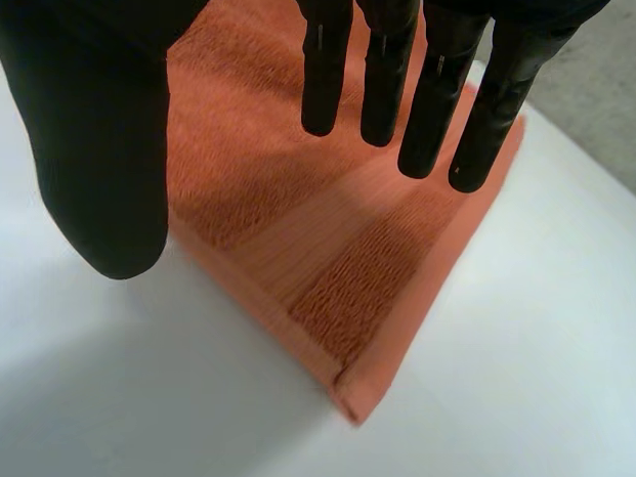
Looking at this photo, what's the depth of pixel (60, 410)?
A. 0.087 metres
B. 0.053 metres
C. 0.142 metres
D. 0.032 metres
C.
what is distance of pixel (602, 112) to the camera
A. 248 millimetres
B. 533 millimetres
B.
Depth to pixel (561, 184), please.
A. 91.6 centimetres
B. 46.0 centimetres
B.
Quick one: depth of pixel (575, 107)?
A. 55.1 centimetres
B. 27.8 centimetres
A.
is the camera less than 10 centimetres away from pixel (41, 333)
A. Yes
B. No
B.
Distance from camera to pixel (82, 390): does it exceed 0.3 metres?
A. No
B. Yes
A.
